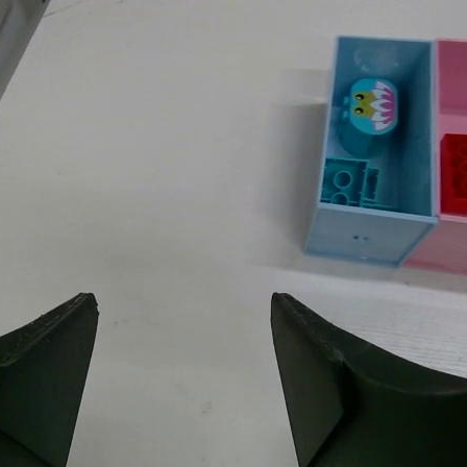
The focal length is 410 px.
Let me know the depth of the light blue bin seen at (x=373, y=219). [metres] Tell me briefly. From the lens, the light blue bin seen at (x=373, y=219) is about 0.261 metres away.
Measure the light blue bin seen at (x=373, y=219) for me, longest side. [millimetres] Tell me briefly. The longest measurement of the light blue bin seen at (x=373, y=219) is around 178 millimetres.
